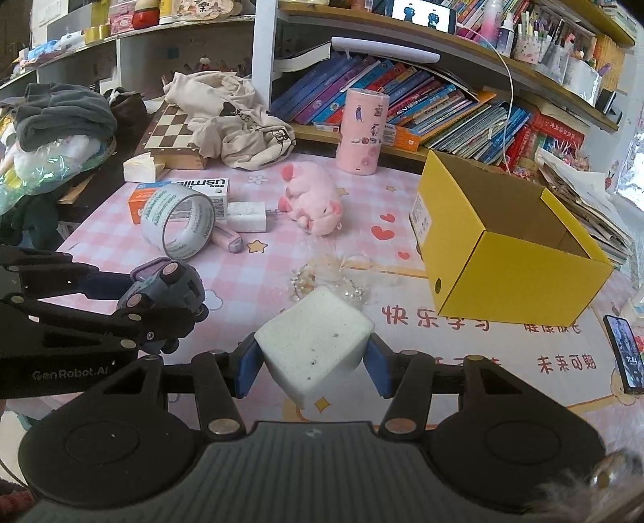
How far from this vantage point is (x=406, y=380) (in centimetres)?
7.7

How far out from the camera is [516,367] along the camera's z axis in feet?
0.868

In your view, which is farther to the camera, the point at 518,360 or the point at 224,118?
the point at 224,118

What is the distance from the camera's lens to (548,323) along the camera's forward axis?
30.8 cm

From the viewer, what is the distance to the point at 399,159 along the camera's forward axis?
668mm

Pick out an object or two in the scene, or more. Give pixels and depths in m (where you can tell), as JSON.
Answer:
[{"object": "white charger", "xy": [248, 215], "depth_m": 0.372}, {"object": "phone", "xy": [626, 354]}, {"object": "white foam block", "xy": [316, 346], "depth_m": 0.127}, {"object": "open yellow cardboard box", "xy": [511, 262], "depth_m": 0.250}]

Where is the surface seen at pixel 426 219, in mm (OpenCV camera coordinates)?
(158, -68, 392)

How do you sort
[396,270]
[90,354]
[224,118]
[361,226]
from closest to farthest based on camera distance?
[90,354]
[396,270]
[361,226]
[224,118]

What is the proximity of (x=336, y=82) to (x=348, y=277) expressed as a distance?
49.1 centimetres

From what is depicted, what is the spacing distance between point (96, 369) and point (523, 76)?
87.5cm

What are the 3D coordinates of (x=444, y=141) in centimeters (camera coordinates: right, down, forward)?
(32.5, -30.8, 63.7)

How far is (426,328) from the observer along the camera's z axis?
0.980 ft

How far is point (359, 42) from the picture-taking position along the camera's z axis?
1.457 feet

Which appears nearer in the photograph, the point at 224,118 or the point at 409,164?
the point at 224,118

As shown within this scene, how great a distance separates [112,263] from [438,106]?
715 mm

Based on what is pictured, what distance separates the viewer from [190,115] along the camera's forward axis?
18.92 inches

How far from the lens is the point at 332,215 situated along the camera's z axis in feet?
1.206

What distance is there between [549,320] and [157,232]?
1.618 feet
